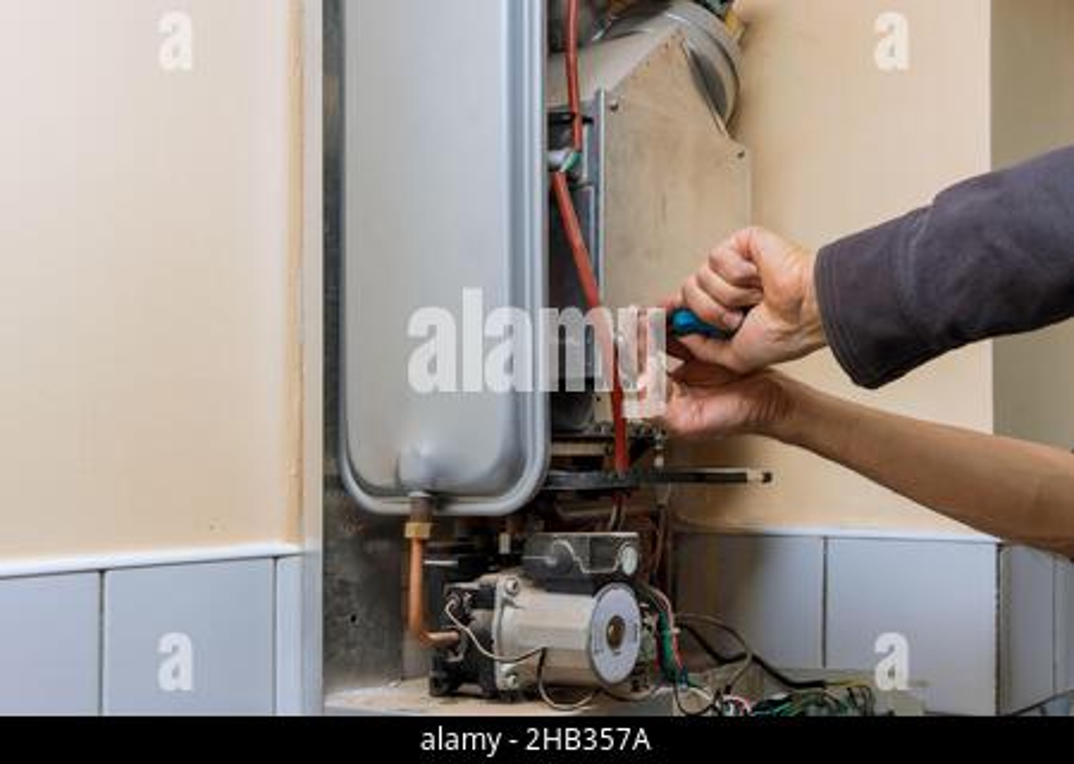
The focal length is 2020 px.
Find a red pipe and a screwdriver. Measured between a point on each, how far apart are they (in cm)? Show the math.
Red pipe: at (595, 309), depth ≈ 140.2 cm
Screwdriver: at (695, 325), depth ≈ 136.4 cm
Gap in the image plane ≈ 6.8 cm
Depth gap = 140.2 − 136.4 = 3.8 cm
Total distance = √(gap in the image plane² + depth gap²) = √(6.8² + 3.8²) = 7.8 cm
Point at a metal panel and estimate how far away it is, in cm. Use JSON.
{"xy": [657, 165], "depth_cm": 149.0}
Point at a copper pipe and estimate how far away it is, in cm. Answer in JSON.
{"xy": [418, 578], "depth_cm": 141.2}
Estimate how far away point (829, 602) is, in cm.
161.2
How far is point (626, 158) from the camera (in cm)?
144.4
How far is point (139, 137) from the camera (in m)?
1.318
